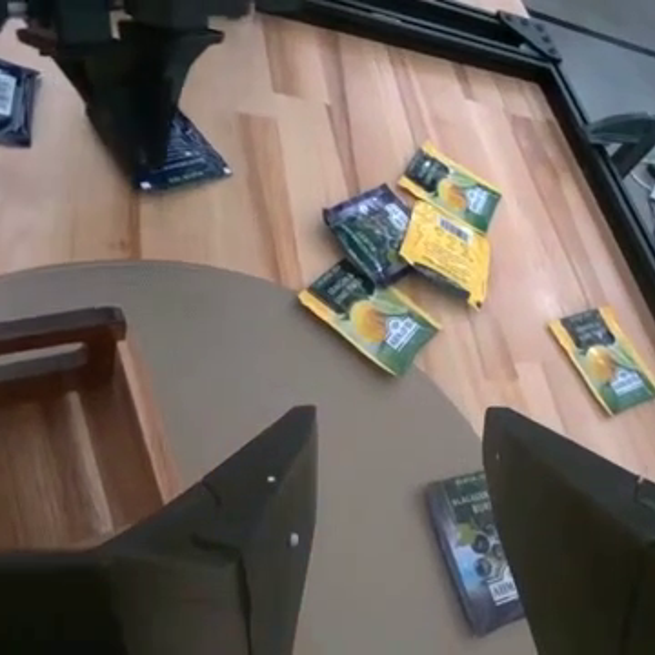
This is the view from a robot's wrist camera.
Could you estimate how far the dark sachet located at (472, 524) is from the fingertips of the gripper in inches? 9
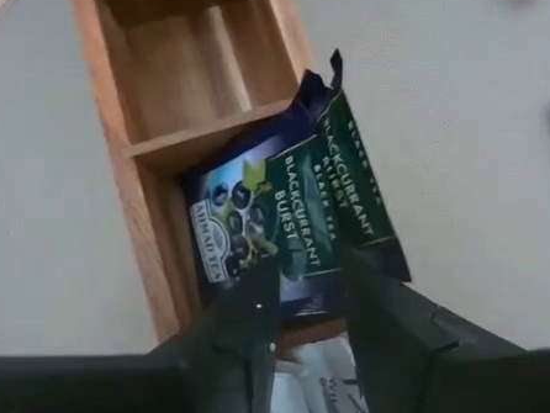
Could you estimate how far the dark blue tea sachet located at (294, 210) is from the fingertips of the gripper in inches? 1
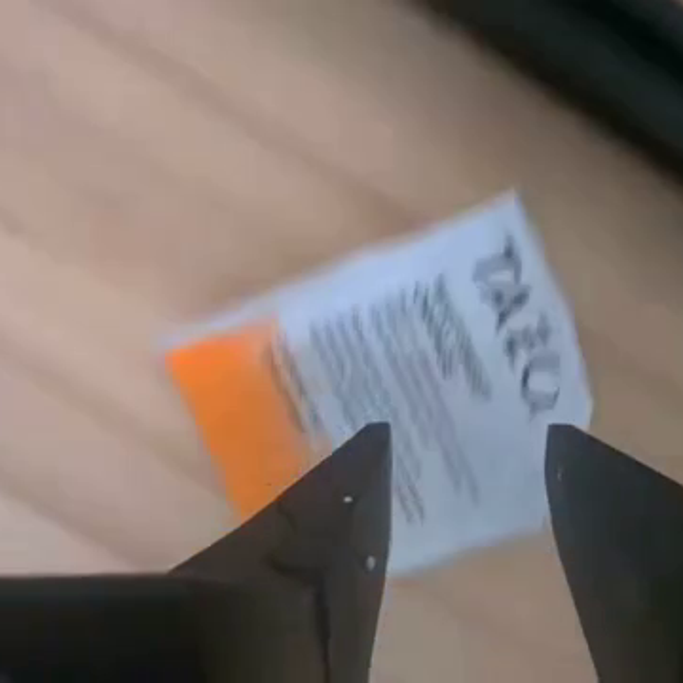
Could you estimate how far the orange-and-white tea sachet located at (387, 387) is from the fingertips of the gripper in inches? 1
